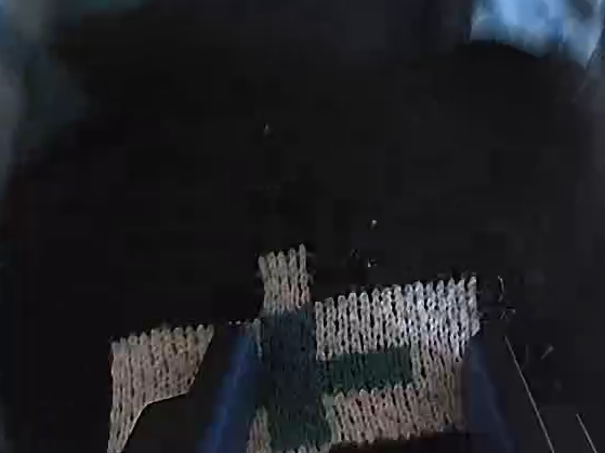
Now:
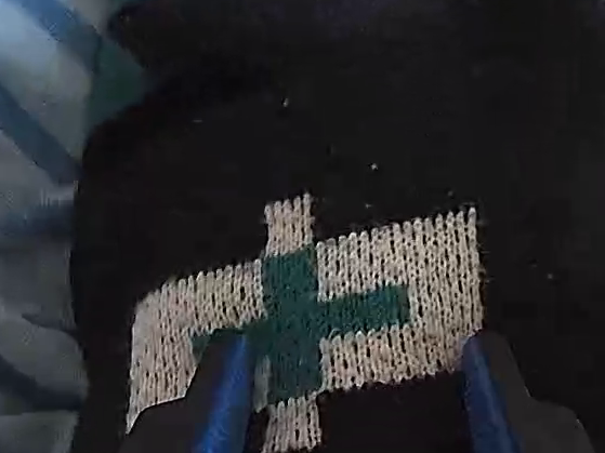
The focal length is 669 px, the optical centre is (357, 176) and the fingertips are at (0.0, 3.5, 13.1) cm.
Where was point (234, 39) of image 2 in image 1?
[188, 67]
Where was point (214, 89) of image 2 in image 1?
[171, 116]
